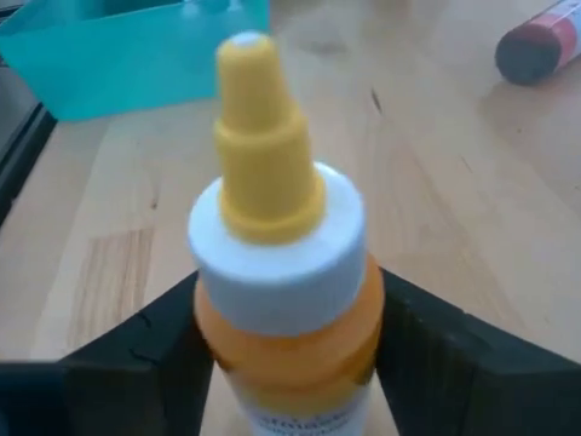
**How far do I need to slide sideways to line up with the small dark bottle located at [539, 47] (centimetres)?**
My estimate is 14.8 centimetres right.

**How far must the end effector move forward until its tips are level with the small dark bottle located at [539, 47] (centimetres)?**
Approx. 14.5 centimetres.

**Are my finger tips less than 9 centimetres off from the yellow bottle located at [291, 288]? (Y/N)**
Y.

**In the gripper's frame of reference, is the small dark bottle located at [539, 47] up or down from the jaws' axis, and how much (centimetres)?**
You'd move 6.8 centimetres up.

